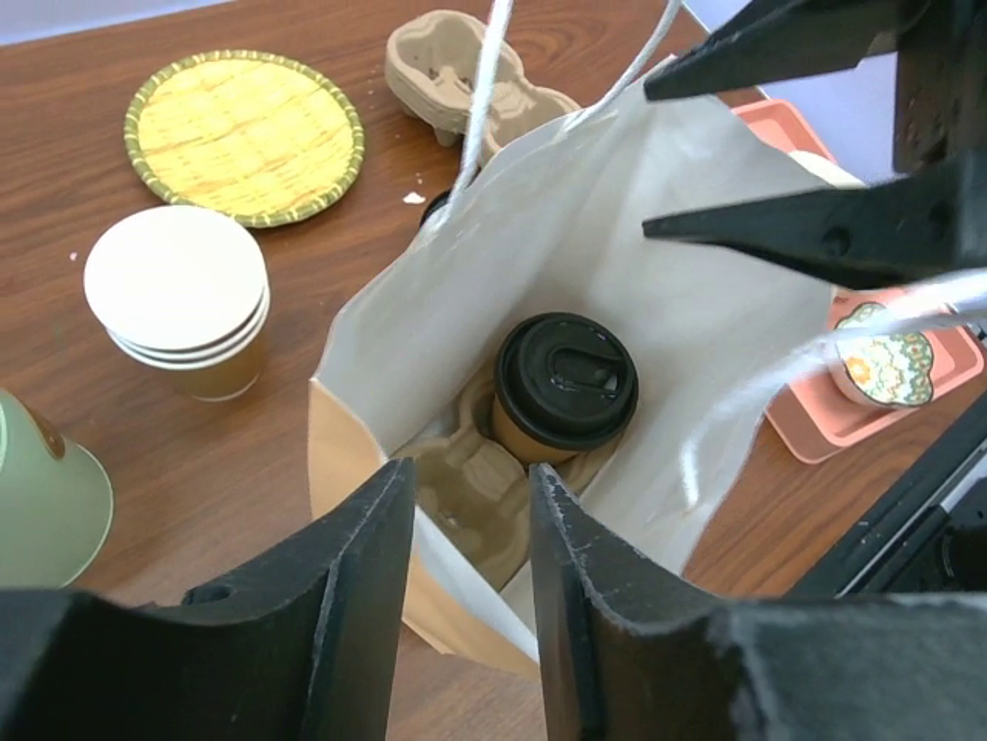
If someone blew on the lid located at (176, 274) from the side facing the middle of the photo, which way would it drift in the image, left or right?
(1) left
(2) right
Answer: (1)
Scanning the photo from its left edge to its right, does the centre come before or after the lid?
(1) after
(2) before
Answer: (1)
